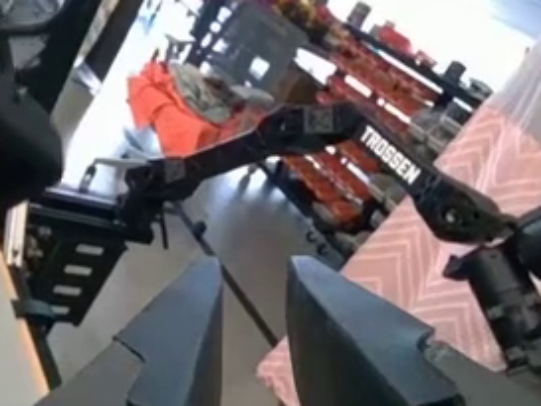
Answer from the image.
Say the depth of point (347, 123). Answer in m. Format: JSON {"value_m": 0.73}
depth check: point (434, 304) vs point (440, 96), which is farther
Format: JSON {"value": "point (440, 96)"}
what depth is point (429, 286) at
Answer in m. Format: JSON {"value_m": 2.17}
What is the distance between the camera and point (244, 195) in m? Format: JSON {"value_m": 4.17}
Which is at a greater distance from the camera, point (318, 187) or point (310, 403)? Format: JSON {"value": "point (318, 187)"}
